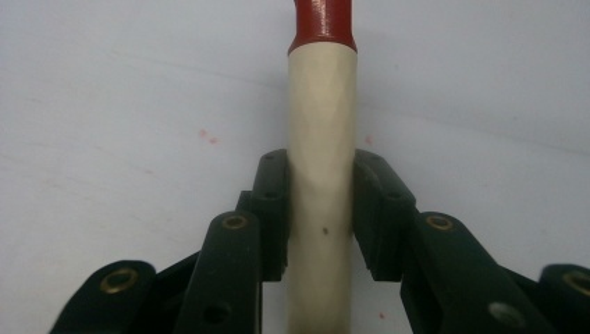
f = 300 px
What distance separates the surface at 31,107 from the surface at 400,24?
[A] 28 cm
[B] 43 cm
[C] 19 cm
C
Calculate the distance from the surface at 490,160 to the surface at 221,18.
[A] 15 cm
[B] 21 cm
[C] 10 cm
A
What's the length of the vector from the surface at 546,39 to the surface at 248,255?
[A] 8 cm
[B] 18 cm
B
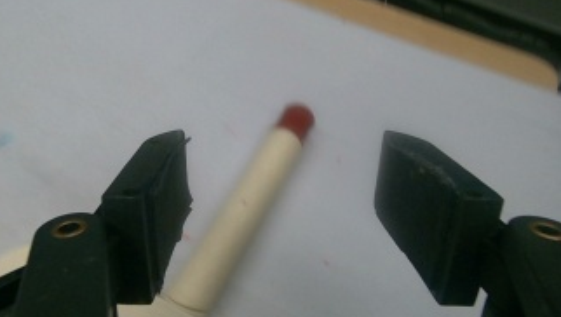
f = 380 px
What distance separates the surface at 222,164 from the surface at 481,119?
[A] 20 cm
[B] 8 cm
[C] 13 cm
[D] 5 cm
A
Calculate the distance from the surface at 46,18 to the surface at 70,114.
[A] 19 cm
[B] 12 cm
B
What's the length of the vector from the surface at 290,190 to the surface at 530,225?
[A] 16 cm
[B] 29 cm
A
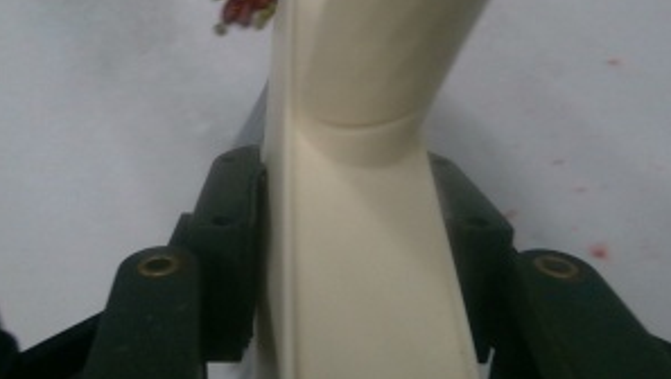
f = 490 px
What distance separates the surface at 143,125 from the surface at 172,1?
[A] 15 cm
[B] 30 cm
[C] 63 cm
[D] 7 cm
D
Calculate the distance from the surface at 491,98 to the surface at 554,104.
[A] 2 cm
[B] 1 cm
A
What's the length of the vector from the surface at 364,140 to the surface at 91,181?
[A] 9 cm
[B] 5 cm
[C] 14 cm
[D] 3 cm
C
